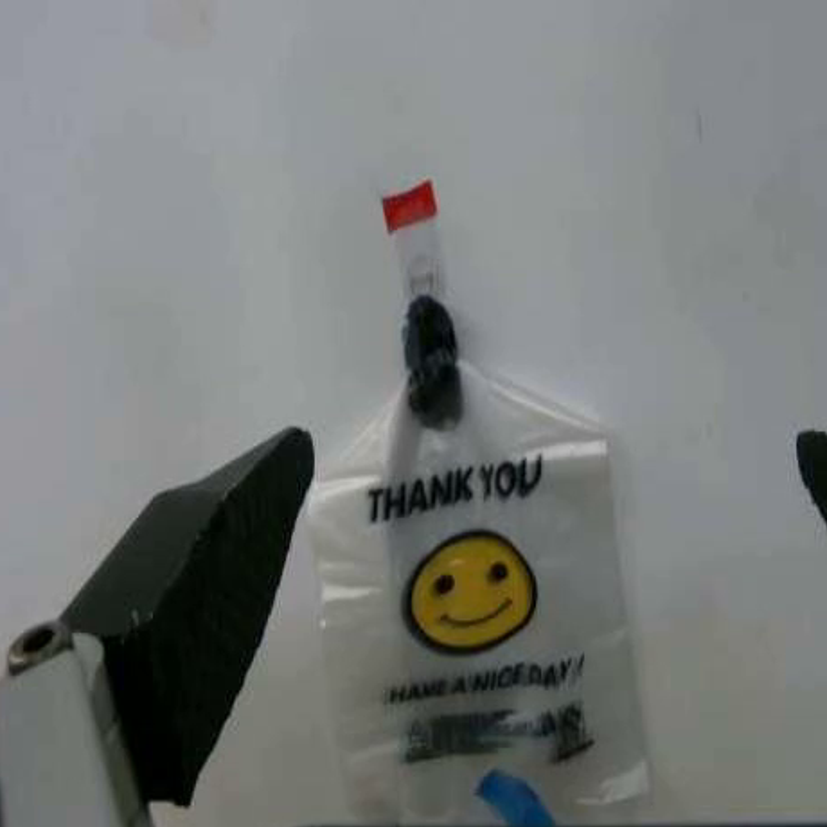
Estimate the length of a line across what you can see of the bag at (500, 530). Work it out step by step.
True size ~ 29.1 cm
Edges: (315, 553), (611, 517)
Size in the image = sqrt((611 - 315)**2 + (553 - 517)**2) = 298 px
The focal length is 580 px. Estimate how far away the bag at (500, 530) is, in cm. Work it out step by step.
Depth = focal length * true size / size in the image = 580 * 29.1 / 298 = 56.6 cm
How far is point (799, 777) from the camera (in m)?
0.571
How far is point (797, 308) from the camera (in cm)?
51.9
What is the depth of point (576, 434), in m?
0.542
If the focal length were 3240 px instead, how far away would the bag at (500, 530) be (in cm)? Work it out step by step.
Depth = focal length * true size / size in the image = 3240 * 29.1 / 298 = 316.4 cm
